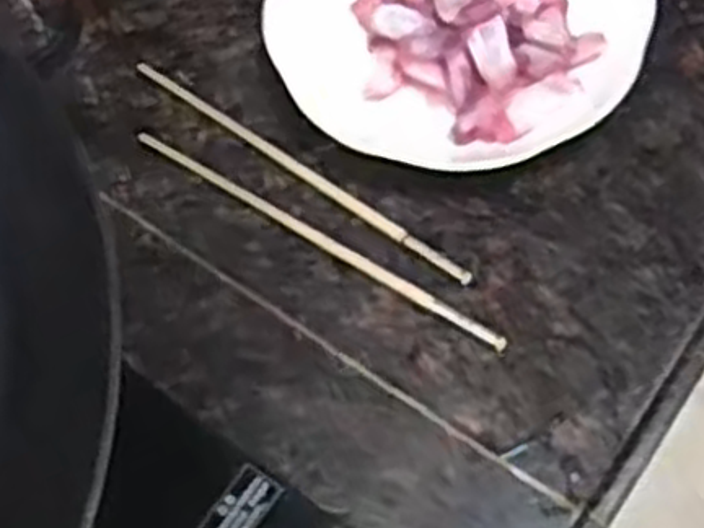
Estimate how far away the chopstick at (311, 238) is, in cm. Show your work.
Edge pixels: (137, 132), (505, 348)
True size: about 23.0 cm
Size in pixels = sqrt((505 - 137)^2 + (348 - 132)^2) = 427 px
Focal length: about 1120 px
Depth = focal length * true size / size in pixels = 1120 * 23.0 / 427 = 60.3 cm
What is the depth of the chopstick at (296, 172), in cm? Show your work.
Edge pixels: (136, 64), (472, 282)
True size: about 22.4 cm
Size in pixels = sqrt((472 - 136)^2 + (282 - 64)^2) = 401 px
Depth = focal length * true size / size in pixels = 1120 * 22.4 / 401 = 62.6 cm
